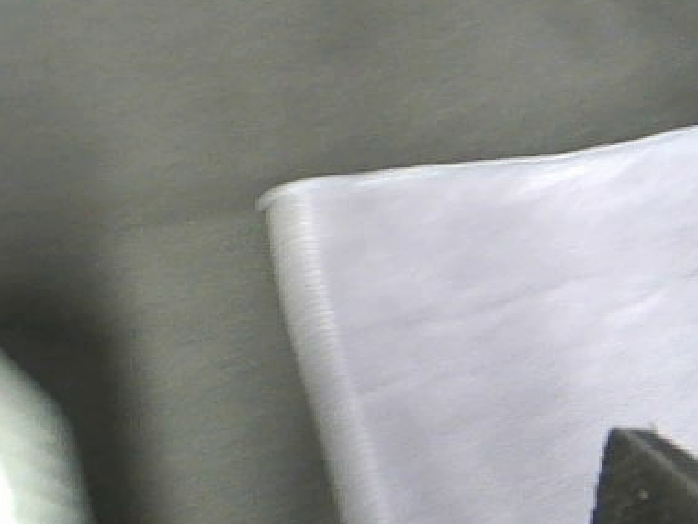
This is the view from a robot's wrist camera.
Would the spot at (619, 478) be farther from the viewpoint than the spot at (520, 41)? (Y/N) N
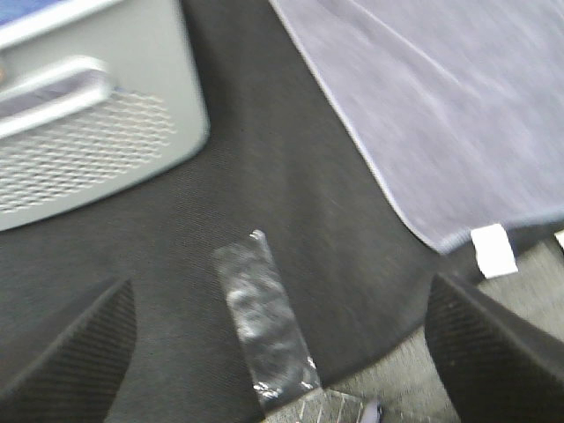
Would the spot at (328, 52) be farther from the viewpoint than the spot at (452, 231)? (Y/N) Y
